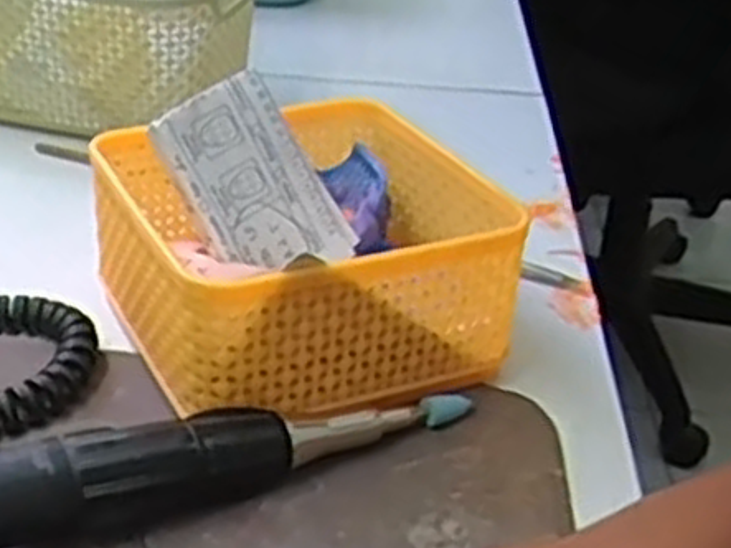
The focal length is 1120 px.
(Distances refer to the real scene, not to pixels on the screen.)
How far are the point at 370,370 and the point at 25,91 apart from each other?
28.5 centimetres

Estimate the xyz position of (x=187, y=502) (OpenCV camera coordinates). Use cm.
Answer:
(-5.4, 6.9, 33.8)

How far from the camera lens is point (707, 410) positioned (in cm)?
169.8

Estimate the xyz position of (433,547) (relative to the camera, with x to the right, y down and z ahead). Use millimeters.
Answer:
(20, 83, 342)

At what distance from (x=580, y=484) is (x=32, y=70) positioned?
1.147 feet

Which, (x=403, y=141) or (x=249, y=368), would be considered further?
(x=403, y=141)

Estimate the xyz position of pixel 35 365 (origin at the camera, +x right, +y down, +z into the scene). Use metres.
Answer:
(-0.123, 0.034, 0.413)

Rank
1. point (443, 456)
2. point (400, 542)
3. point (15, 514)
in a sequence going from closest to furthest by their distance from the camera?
1. point (15, 514)
2. point (400, 542)
3. point (443, 456)

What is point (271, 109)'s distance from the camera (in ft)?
1.356

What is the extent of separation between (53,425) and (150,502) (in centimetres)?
6.8

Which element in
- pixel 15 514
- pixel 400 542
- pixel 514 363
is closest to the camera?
pixel 15 514

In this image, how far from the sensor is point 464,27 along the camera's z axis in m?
0.832

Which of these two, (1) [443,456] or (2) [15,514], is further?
(1) [443,456]

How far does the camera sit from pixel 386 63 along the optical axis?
0.785 metres

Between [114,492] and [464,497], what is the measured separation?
11.3 cm

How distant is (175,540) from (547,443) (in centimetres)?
13.2

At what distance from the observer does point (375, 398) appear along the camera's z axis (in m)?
0.392

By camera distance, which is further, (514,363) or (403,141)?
(403,141)

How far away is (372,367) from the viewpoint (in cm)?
38.5

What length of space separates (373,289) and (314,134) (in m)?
0.138

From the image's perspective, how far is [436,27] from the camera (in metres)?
0.839

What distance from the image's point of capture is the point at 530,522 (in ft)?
1.169

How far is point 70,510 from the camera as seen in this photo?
1.033ft
